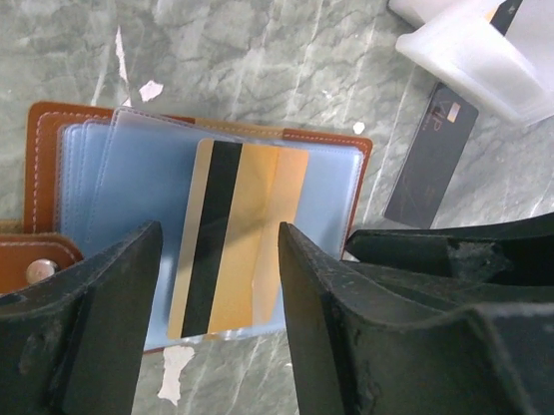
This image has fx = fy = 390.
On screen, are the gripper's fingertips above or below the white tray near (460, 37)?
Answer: Below.
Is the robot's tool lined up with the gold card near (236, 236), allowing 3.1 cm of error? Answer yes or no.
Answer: Yes.
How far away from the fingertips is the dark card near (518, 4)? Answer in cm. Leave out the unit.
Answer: 22.0
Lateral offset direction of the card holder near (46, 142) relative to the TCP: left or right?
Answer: left
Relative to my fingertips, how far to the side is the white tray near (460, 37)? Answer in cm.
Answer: 9.0 right
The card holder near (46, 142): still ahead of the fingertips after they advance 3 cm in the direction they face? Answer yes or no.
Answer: No.
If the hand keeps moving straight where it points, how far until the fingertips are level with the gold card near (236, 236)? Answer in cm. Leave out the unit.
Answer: 0.7
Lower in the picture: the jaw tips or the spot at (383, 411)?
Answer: The spot at (383, 411).
